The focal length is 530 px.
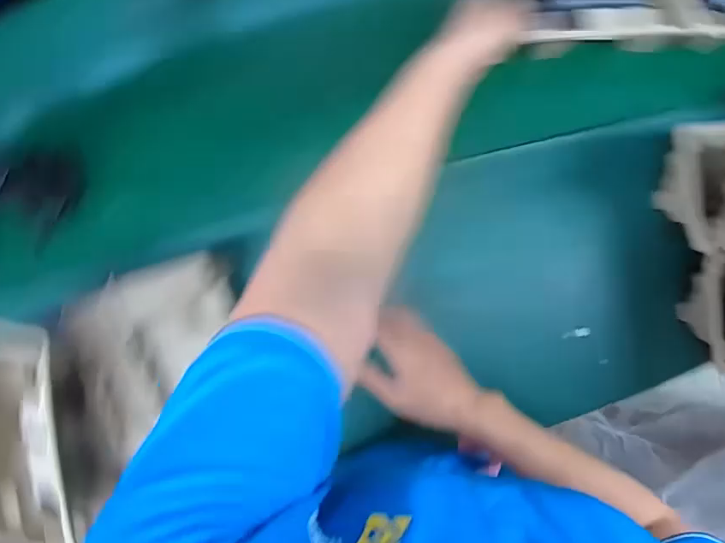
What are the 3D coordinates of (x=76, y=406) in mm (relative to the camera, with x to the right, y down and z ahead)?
(-312, 141, 488)

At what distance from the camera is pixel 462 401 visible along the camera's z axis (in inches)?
16.99

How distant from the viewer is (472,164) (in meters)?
0.643

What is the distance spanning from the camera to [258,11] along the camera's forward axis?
68.0 cm

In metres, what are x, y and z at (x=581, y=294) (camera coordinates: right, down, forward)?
(0.266, 0.030, 0.603)

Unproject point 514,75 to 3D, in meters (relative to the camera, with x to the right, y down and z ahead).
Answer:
(0.197, -0.266, 0.653)

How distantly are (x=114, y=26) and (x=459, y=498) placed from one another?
2.288 ft

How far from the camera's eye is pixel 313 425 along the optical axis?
8.91 inches

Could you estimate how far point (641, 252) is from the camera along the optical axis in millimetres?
590

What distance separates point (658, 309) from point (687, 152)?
207 mm

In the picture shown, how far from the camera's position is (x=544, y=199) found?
2.032 ft

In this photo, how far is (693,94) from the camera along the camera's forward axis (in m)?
0.649

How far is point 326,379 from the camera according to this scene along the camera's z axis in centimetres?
24.3

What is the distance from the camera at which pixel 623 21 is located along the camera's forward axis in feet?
1.607
